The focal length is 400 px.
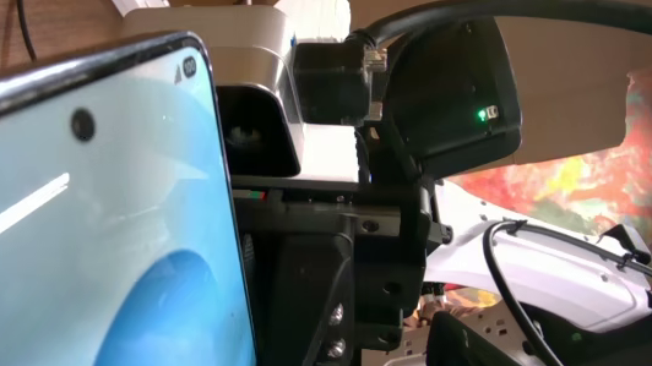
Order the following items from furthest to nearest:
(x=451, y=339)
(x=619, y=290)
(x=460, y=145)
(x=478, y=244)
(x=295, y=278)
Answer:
(x=619, y=290) → (x=478, y=244) → (x=460, y=145) → (x=295, y=278) → (x=451, y=339)

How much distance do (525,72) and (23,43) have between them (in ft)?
2.66

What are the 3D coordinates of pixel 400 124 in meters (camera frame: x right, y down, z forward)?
(0.034, -0.027, 0.185)

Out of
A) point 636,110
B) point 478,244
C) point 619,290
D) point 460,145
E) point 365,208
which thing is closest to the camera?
point 365,208

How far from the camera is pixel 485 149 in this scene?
0.629ft

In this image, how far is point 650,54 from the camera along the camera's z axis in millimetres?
767

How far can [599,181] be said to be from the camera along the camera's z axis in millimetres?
2396

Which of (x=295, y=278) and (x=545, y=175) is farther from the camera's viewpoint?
(x=545, y=175)

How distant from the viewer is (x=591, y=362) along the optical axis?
0.32 meters

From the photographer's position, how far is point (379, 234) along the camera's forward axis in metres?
0.14

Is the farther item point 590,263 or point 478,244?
point 590,263

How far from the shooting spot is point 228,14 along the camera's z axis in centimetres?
8.3

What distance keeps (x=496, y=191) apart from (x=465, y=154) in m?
2.53

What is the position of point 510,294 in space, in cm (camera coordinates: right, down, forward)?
(12.6, 7.7, 27.4)

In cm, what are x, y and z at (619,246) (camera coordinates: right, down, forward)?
(22.3, 4.9, 30.6)

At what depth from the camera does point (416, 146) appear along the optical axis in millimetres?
190

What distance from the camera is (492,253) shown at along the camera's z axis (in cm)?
25.7

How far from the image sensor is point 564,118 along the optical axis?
84.4cm

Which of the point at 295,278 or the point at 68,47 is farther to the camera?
the point at 68,47

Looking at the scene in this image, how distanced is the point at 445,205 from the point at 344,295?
163 mm

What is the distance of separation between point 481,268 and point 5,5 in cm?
37.8

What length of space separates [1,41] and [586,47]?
2.920 ft

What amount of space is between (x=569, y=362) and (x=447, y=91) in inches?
11.20
